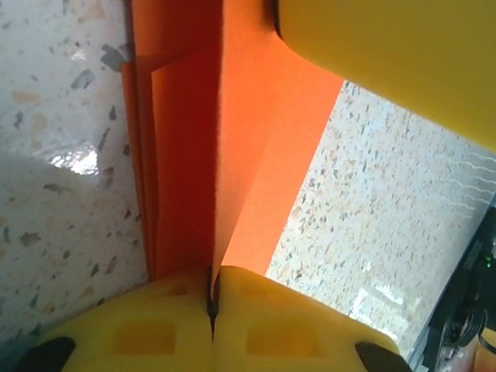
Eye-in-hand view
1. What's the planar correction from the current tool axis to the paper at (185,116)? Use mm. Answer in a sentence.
You'd go 5 mm left and 41 mm up.
